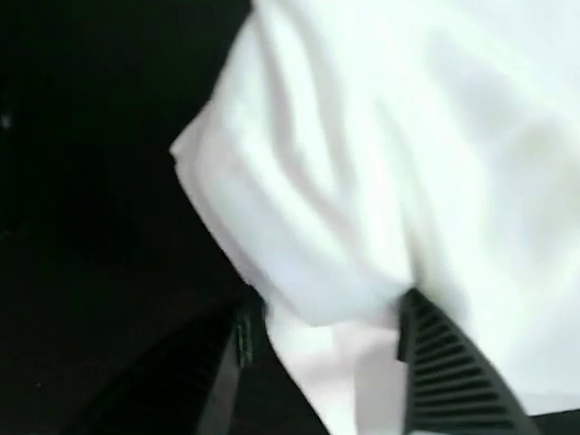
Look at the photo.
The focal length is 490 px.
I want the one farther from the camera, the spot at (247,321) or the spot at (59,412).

the spot at (59,412)

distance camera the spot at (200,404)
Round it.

0.09 m

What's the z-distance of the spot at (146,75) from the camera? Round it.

0.11 m

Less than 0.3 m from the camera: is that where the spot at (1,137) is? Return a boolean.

true

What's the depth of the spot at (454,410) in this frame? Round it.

0.09 m

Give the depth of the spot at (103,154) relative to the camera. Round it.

0.12 m

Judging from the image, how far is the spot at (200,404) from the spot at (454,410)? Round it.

0.04 m

